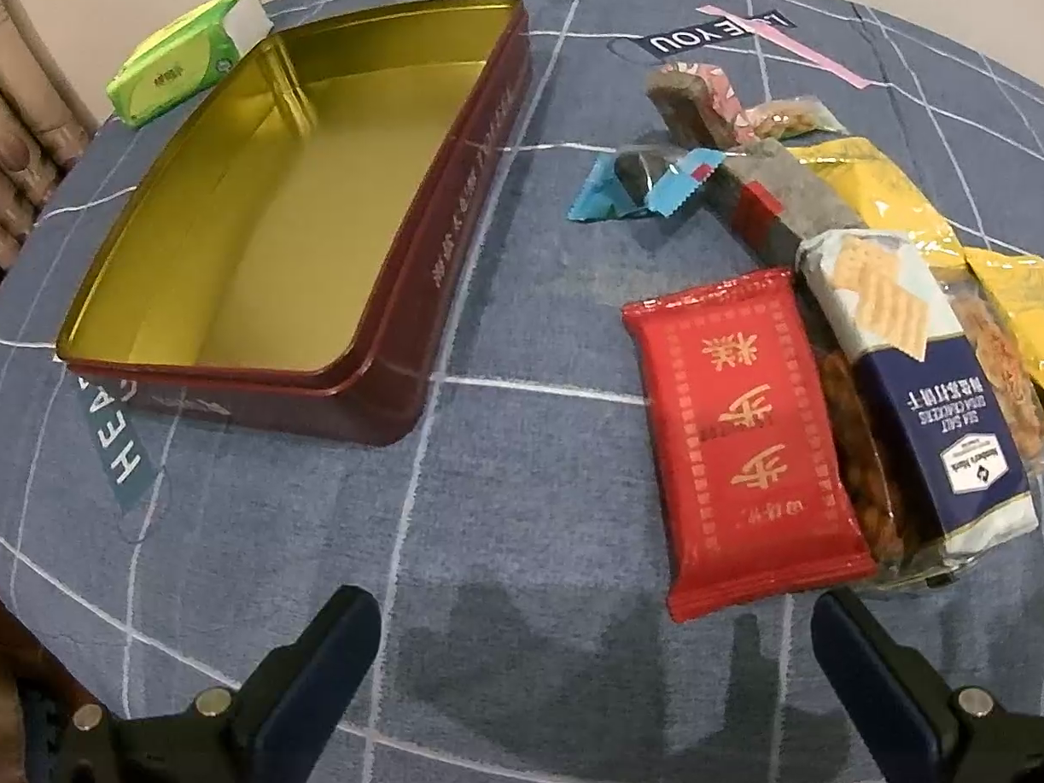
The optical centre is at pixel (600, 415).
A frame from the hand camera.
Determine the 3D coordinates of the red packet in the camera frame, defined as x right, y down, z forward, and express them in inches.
1.7, 0.1, 6.0
